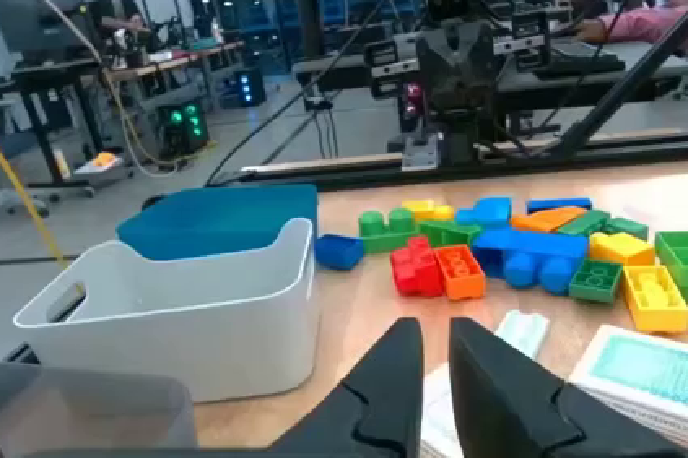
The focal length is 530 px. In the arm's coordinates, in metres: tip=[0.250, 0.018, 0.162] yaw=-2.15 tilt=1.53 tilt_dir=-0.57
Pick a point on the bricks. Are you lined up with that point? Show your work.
Bricks: at (539, 246)
Spot straight below the gripper: below the image
Error right in the image ≈ 0.113 m
Error up in the image ≈ 0.335 m
Image right, in the arm's axes = (cos(yaw), sin(yaw)) = (cos(-2.15), sin(-2.15)) = (-0.547, -0.837)
Image up, in the arm's axes = (-sin(yaw), cos(yaw)) = (0.837, -0.547)
Move = error right · image right + error up · image up = 0.113 · (-0.547, -0.837) + 0.335 · (0.837, -0.547) = (0.219, -0.278) m
Goal = tip + move = (0.250, 0.018) + (0.219, -0.278) = (0.469, -0.260) m
Distance to move = √(0.219² + (-0.278)²) = 0.354 m
Lined up (within 0.02 m)? 0.354 ≥ 0.02, so no
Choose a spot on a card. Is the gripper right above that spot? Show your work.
Card: at (664, 375)
Spot straight below the gripper: below the image
Error right in the image ≈ 0.140 m
Error up in the image ≈ 0.163 m
Image right, in the arm's axes = (cos(yaw), sin(yaw)) = (cos(-2.15), sin(-2.15)) = (-0.547, -0.837)
Image up, in the arm's axes = (-sin(yaw), cos(yaw)) = (0.837, -0.547)
Move = error right · image right + error up · image up = 0.140 · (-0.547, -0.837) + 0.163 · (0.837, -0.547) = (0.060, -0.206) m
Goal = tip + move = (0.250, 0.018) + (0.060, -0.206) = (0.310, -0.188) m
Distance to move = √(0.060² + (-0.206)²) = 0.215 m
Lined up (within 0.02 m)? 0.215 ≥ 0.02, so no
